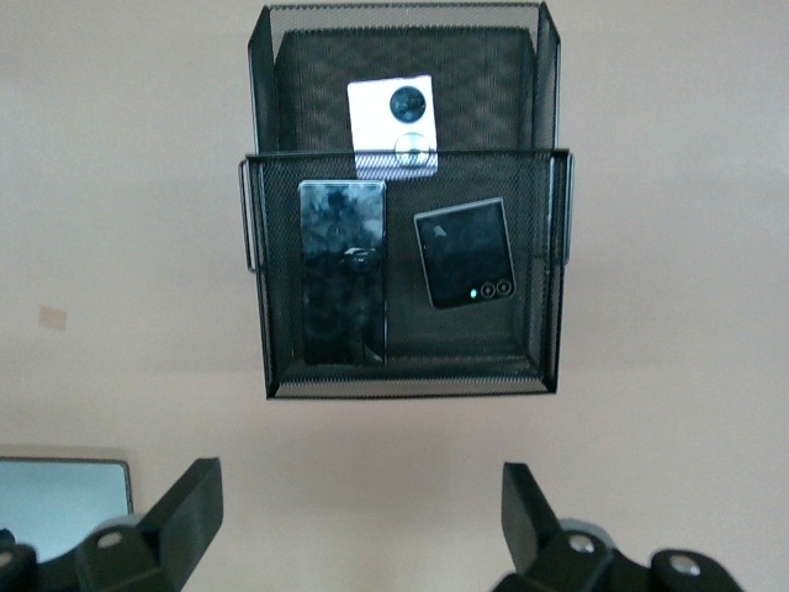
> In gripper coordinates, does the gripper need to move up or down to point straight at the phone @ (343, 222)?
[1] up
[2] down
[1]
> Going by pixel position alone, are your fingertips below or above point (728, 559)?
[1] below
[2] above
[2]
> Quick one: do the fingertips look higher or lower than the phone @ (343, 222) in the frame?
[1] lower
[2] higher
[1]
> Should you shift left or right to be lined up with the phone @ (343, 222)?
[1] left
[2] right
[1]
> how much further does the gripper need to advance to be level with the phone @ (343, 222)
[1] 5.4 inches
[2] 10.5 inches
[2]
